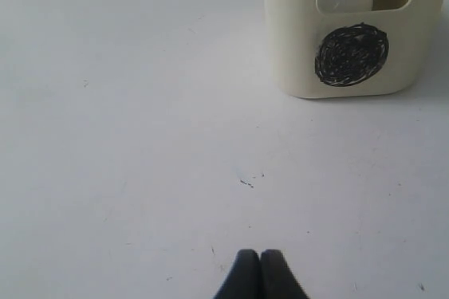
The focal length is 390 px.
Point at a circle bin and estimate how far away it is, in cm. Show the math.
Location: (295, 48)
Opposite edges: (271, 49), (427, 49)
Span in pixels = 427 − 271 = 156 px
Physical span ≈ 14.3 cm
Depth = focal length × physical span ÷ span in pixels = 390 × 14.3 ÷ 156 = 35.8 cm
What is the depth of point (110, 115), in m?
0.407
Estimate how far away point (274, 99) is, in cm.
41.3
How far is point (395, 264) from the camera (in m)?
0.258
